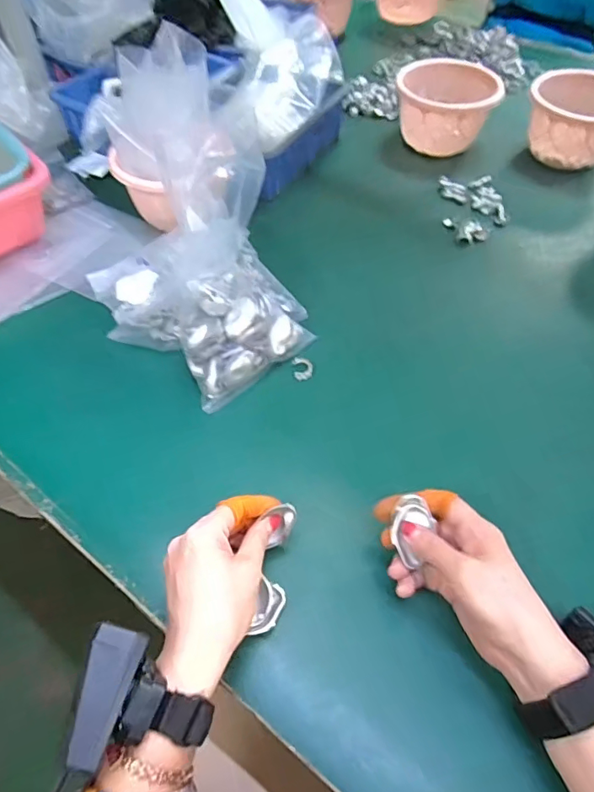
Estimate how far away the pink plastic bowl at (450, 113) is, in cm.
76.7
